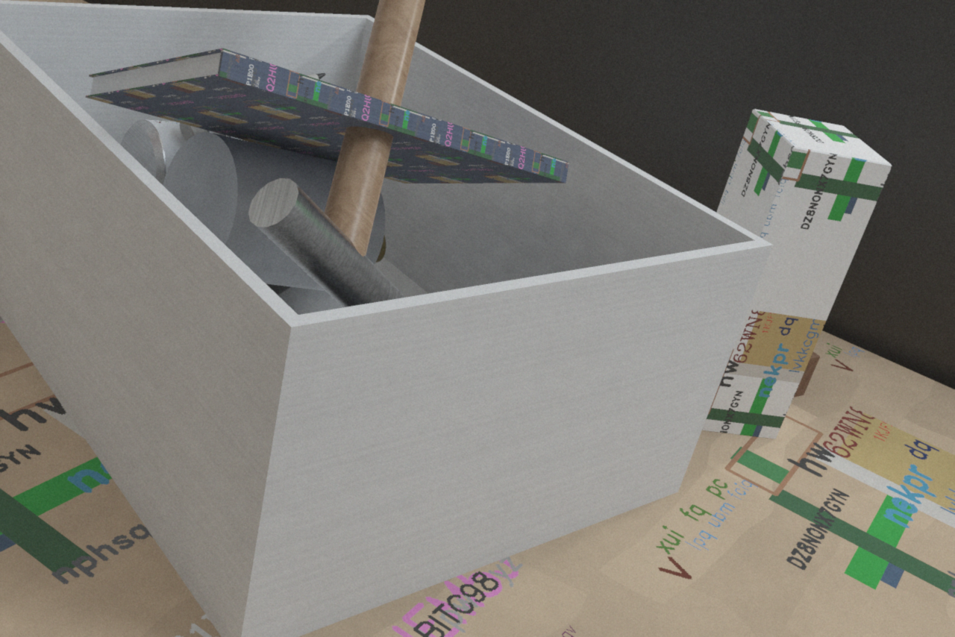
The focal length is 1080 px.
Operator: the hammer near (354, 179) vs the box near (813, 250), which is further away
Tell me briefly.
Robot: Looks like the box.
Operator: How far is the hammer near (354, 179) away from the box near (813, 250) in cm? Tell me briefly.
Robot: About 30.4 cm, straight-line.
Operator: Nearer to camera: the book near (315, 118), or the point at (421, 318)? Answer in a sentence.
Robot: The nearer one is the point at (421, 318).
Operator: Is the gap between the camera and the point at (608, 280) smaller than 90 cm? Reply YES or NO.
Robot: YES
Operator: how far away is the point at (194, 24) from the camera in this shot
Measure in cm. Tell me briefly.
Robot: 73.9 cm, roughly.
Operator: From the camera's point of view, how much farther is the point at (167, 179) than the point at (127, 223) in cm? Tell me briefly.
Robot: About 15.4 cm further away.
